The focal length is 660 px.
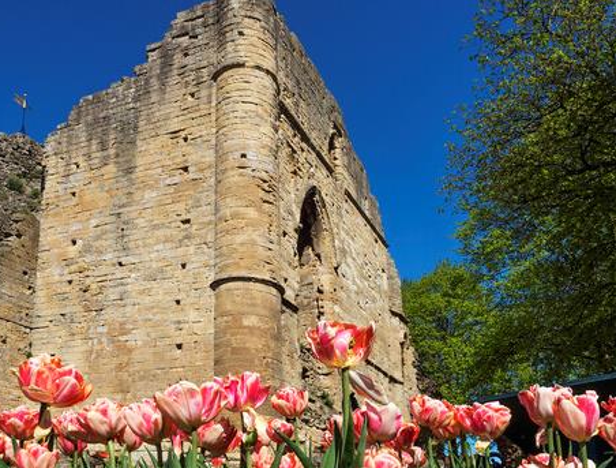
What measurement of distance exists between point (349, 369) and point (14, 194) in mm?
9942

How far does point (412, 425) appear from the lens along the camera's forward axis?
238cm

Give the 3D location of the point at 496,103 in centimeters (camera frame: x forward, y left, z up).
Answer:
(674, -191, 133)

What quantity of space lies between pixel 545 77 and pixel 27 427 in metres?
5.33

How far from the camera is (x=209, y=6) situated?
10569 mm

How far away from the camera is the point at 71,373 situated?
2.10m

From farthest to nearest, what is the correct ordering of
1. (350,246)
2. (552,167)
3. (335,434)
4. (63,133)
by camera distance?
(350,246), (63,133), (552,167), (335,434)

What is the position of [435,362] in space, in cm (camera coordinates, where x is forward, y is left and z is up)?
(2115, -411, -414)

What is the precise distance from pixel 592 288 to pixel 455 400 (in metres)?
16.8

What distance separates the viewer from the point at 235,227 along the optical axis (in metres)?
8.95

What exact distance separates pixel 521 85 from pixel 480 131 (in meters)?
0.61

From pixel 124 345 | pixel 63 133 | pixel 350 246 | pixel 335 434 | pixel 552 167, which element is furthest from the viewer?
pixel 350 246

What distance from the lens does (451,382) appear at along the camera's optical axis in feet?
66.2

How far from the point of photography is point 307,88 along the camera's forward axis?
12.7m

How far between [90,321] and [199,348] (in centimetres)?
196

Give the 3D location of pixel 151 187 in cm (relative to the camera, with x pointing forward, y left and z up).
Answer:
(1009, 240, 71)

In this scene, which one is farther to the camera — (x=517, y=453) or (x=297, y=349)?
(x=297, y=349)

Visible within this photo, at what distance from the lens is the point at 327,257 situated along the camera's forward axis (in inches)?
485

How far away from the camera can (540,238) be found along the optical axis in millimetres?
5931

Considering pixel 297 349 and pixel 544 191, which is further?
pixel 297 349

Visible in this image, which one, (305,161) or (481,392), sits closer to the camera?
(481,392)

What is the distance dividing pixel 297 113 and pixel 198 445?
10.0 meters

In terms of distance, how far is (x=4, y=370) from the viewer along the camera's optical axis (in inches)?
363
